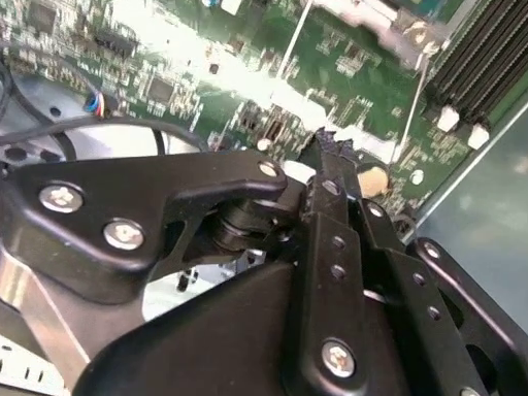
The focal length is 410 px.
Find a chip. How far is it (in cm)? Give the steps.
Location: (41, 15)
Edge pixels: (38, 30), (44, 4)
Size in pixels = √((44 − 38)² + (30 − 4)²) = 27 px
Actual size ≈ 1.2 cm
Distance = focal length × actual size ÷ size in pixels = 410 × 1.2 ÷ 27 = 18.2 cm
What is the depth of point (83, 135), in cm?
23.2
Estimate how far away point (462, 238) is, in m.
0.21
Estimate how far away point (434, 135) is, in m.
0.22
